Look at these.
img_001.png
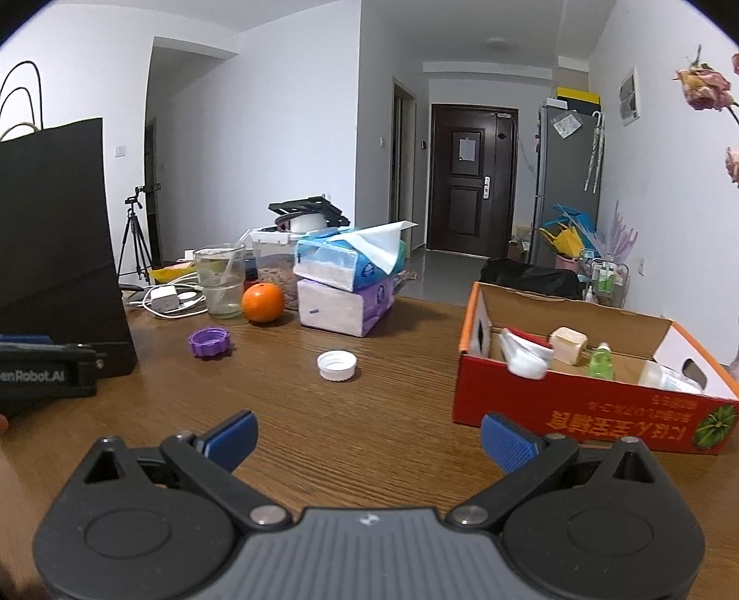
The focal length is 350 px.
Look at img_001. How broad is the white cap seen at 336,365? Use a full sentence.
The white cap seen at 336,365 is approximately 41 millimeters in width.
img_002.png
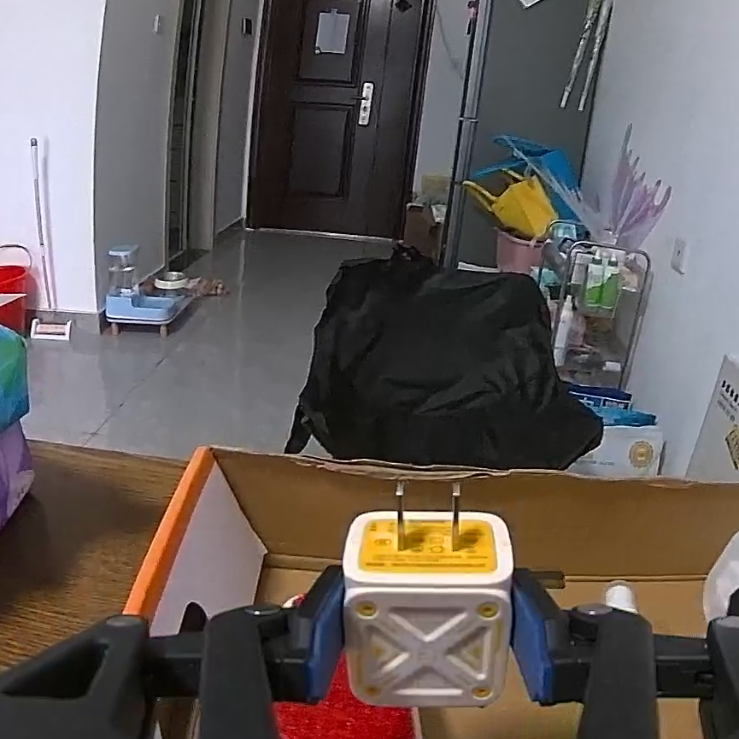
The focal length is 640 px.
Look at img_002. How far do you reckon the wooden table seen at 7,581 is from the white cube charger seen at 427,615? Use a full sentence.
The distance from the wooden table seen at 7,581 to the white cube charger seen at 427,615 is 259 millimeters.
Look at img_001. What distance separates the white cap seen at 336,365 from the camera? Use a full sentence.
The white cap seen at 336,365 sits 353 millimeters from the camera.
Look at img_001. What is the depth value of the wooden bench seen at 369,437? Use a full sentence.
From the look of it, the wooden bench seen at 369,437 is 272 millimeters from the camera.
